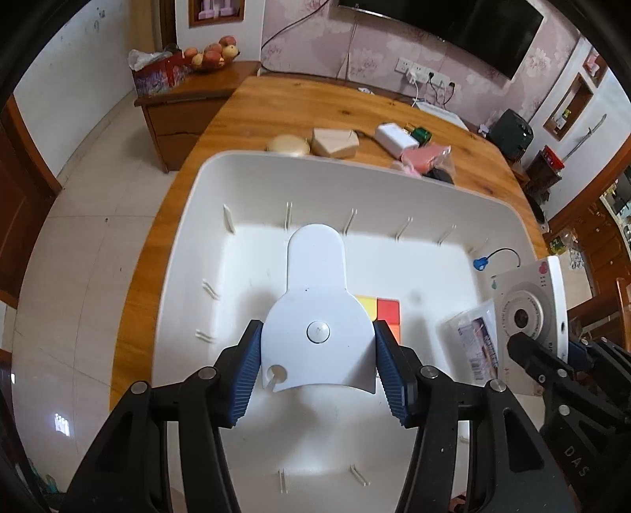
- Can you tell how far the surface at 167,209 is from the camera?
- 228 millimeters
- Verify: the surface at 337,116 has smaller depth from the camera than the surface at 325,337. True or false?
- false
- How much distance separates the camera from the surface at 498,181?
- 381 millimeters
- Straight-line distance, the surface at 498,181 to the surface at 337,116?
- 356 millimeters
